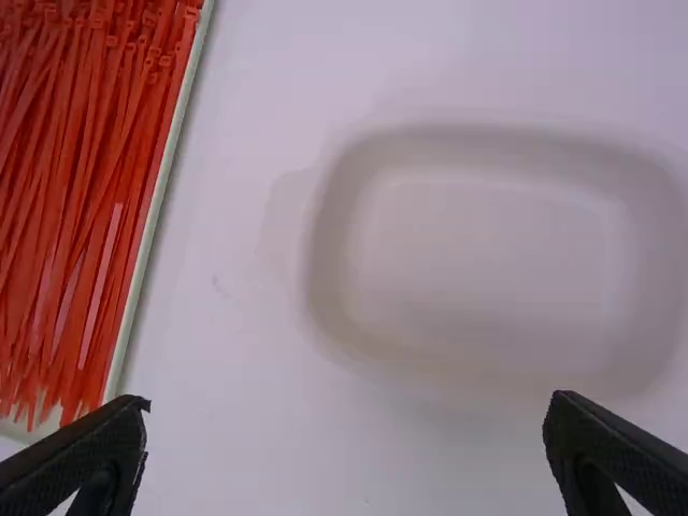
Depth-wise, of the surface at (633, 440) and the surface at (275, 61), the nearer is the surface at (633, 440).
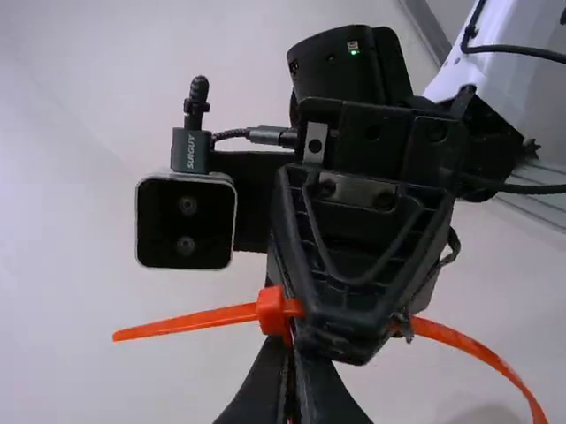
Depth-wise, of the surface at (393, 260) and the surface at (468, 367), the nearer is the surface at (393, 260).
